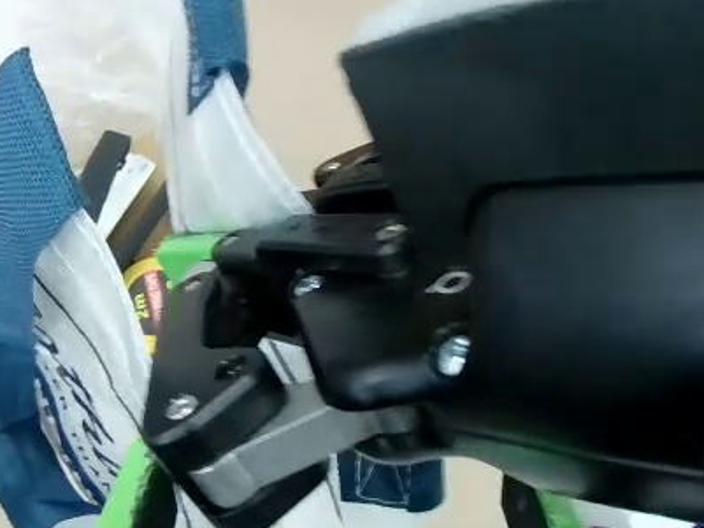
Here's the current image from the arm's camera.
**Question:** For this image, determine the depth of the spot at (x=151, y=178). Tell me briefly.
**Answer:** Estimated at 389mm.

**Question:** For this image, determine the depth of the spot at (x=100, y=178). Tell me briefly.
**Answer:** Estimated at 378mm.

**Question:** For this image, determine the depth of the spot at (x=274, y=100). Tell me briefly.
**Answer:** Estimated at 439mm.

